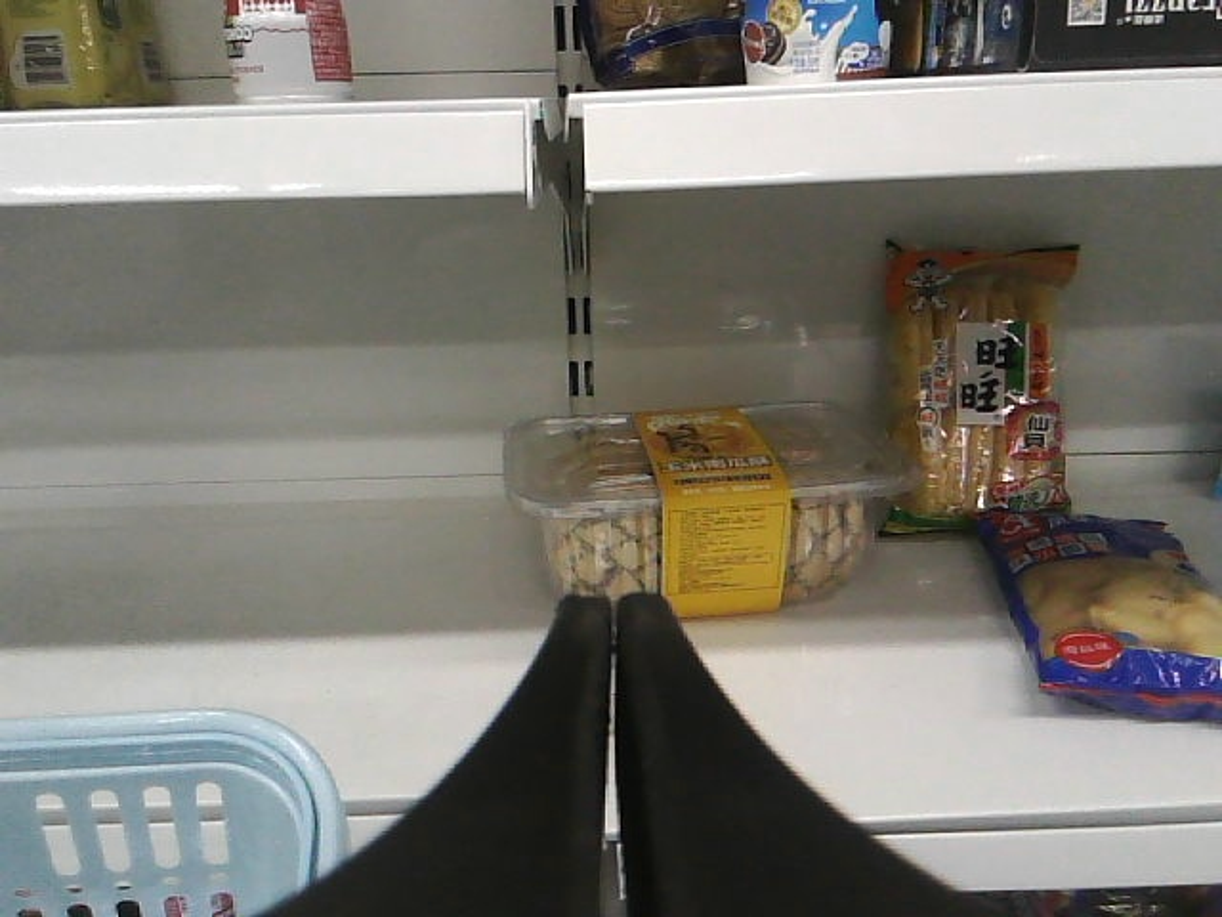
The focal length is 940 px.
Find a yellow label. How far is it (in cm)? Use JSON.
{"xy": [722, 486], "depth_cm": 52.0}
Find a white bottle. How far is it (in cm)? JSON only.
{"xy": [287, 46], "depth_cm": 39.8}
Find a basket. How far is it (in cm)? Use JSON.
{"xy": [201, 812], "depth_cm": 32.2}
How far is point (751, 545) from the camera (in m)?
0.532
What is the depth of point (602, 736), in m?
0.086
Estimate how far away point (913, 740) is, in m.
0.454
